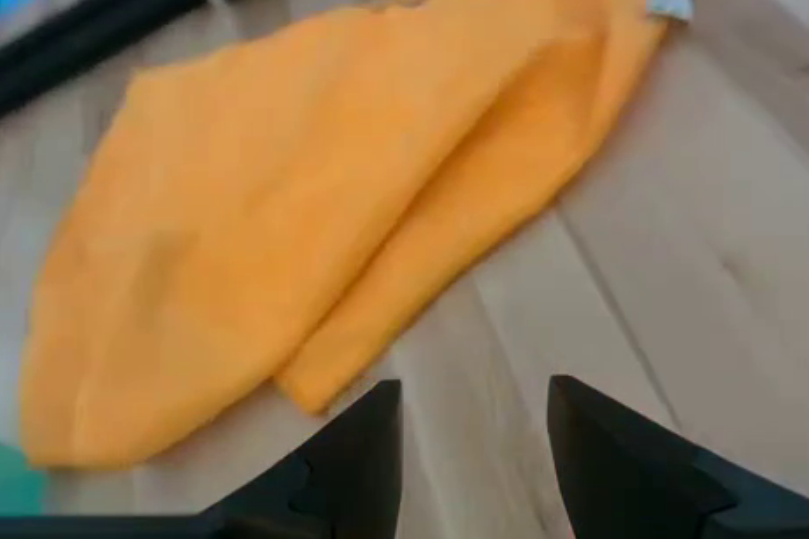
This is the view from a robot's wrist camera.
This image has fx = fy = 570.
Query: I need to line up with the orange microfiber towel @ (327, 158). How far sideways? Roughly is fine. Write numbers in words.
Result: Left six centimetres.
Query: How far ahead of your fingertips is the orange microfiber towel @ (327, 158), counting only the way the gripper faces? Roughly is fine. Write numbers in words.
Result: Twenty centimetres.
